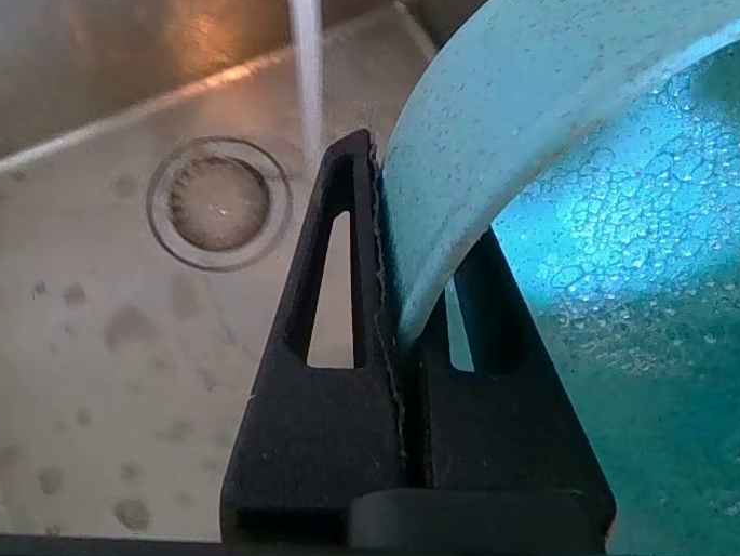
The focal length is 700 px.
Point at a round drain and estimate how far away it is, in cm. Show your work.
Location: (217, 190)
Edge pixels: (148, 203), (291, 203)
Size in pixels = 291 − 148 = 143 px
Actual size ≈ 11.8 cm
Depth = focal length × actual size / size in pixels = 700 × 11.8 / 143 = 57.8 cm
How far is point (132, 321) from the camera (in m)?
0.540
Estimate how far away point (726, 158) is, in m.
0.155
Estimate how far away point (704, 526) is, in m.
0.153
